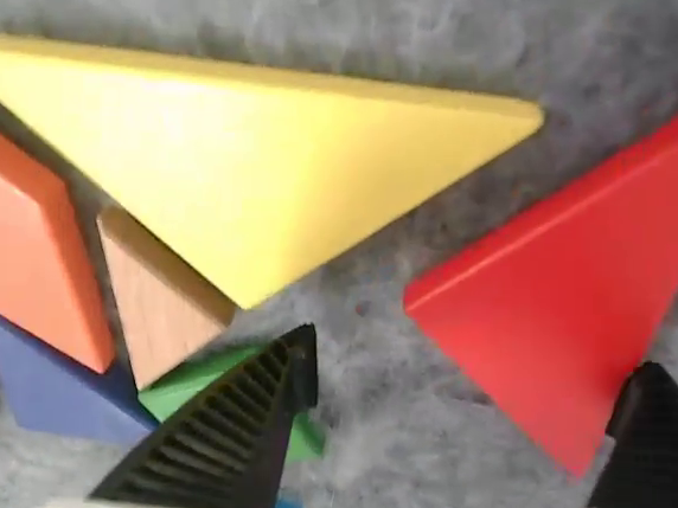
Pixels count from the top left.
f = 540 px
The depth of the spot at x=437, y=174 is 9.7 cm.
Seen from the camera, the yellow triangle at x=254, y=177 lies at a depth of 10.1 cm.
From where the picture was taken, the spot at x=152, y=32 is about 9.0 cm away.
